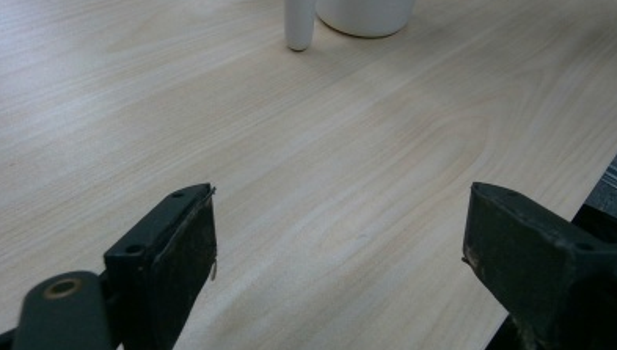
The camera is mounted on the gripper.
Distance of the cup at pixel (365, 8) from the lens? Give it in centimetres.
21.5 centimetres, roughly.

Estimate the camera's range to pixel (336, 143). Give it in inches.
Around 6.8 inches.

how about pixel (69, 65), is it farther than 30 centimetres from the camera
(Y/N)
N

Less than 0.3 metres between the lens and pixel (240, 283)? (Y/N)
Y

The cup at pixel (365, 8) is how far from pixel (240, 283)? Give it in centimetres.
Looks like 18.1 centimetres.

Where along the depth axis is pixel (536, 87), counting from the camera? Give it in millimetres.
The depth is 216 millimetres.

